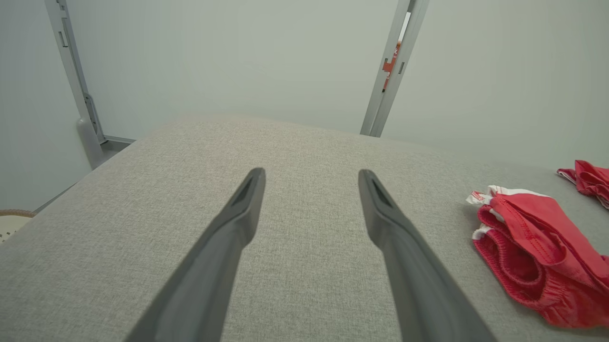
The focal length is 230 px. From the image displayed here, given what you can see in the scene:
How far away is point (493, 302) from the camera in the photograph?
21.1 centimetres

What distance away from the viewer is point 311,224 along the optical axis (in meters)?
0.254

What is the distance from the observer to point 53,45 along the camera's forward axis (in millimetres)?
500

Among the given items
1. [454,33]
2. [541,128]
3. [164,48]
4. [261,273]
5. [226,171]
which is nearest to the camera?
[261,273]

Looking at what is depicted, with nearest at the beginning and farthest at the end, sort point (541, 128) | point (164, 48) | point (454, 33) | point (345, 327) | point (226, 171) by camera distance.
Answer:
1. point (345, 327)
2. point (226, 171)
3. point (454, 33)
4. point (164, 48)
5. point (541, 128)

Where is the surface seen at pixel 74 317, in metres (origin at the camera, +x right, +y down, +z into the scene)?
(-0.167, 0.113, 0.157)

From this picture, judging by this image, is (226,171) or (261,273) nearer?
(261,273)

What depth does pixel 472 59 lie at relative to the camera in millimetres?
678

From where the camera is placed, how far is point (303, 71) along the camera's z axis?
0.726 m

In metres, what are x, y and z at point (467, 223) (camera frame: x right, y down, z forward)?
(0.211, 0.077, 0.292)

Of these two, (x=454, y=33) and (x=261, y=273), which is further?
(x=454, y=33)

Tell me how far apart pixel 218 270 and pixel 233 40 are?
0.764 m

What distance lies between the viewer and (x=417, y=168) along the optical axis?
0.395m

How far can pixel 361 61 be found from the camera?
702 millimetres

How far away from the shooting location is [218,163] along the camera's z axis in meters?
0.328

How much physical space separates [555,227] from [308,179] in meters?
0.267

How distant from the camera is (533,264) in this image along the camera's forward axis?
0.714ft

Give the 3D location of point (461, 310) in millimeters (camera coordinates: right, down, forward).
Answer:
(36, 34, 51)

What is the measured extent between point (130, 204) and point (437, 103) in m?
0.844

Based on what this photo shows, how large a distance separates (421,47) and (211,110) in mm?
697

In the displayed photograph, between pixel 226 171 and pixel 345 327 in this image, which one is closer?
pixel 345 327

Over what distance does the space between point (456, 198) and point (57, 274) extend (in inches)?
17.79

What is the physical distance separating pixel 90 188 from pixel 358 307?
1.070ft
